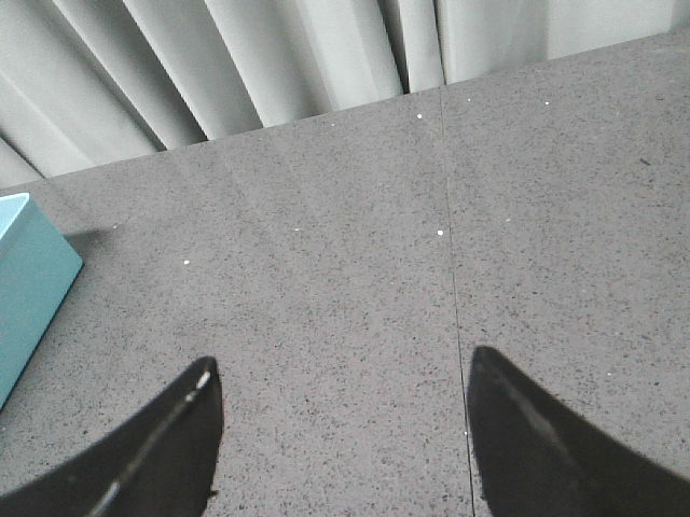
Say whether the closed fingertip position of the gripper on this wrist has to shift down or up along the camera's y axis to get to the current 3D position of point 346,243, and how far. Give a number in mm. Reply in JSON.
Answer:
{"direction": "up", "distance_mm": 34}

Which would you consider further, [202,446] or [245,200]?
[245,200]

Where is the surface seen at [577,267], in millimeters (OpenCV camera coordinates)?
(182, 17, 413)

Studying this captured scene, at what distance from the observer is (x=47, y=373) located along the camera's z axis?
1.705ft

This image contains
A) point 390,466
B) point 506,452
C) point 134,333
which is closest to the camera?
point 506,452

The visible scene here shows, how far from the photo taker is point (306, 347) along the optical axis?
1.457 feet

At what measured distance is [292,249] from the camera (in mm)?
529

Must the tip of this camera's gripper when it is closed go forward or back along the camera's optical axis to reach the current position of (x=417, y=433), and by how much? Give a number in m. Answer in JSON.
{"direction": "forward", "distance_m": 0.250}

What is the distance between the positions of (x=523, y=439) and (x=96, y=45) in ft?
2.224

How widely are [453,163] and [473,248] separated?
0.385 ft

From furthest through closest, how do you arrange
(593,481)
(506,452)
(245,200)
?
(245,200)
(506,452)
(593,481)

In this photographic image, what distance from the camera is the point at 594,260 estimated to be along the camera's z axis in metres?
0.413

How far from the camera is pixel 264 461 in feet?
1.272

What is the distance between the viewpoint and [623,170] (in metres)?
0.461

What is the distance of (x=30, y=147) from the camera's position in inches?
30.21

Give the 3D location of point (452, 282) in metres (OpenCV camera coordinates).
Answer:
(0.092, 0.031, 0.442)

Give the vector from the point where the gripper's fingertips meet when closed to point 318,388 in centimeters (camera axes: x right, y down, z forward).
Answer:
(-2.1, 7.9, 29.8)

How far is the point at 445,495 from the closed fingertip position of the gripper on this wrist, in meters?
0.259

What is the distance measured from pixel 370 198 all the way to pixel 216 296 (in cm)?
18.2

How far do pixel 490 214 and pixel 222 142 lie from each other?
387 mm

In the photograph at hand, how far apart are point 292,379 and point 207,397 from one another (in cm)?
33.9

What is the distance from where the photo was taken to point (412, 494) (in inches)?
13.42

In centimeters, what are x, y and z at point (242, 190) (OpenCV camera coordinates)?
(-11.7, -6.6, 62.3)

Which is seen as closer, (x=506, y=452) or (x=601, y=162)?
(x=506, y=452)

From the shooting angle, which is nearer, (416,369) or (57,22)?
(416,369)

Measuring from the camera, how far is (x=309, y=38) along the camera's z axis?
61.5 centimetres
